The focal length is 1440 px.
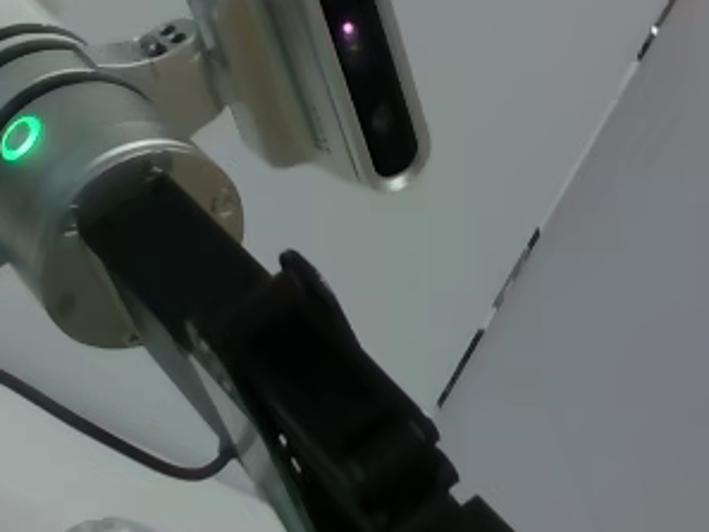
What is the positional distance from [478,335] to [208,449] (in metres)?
0.192

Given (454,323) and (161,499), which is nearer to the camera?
(161,499)

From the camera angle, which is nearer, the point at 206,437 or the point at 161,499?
the point at 161,499

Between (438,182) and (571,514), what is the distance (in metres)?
0.226

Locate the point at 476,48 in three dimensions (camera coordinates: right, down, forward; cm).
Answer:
(7.6, -13.6, 91.0)

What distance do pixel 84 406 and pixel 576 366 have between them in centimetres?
29.8

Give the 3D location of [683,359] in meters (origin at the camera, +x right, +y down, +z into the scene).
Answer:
(0.179, 0.050, 0.808)

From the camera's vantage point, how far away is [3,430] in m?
0.744

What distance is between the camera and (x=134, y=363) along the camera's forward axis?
0.886m

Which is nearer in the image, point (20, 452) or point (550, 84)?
point (20, 452)

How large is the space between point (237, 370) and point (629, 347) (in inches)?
21.55

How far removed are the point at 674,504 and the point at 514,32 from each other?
0.315 meters

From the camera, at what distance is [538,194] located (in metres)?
0.948

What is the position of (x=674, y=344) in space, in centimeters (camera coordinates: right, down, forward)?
(17.6, 4.3, 81.8)

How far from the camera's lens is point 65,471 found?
743mm

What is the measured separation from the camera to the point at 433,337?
947 mm

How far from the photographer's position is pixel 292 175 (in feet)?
2.913

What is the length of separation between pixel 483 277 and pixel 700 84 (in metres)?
0.181

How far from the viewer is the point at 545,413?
34.46 inches

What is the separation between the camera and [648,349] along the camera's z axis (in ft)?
2.729

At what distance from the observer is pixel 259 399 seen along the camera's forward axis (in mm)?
330
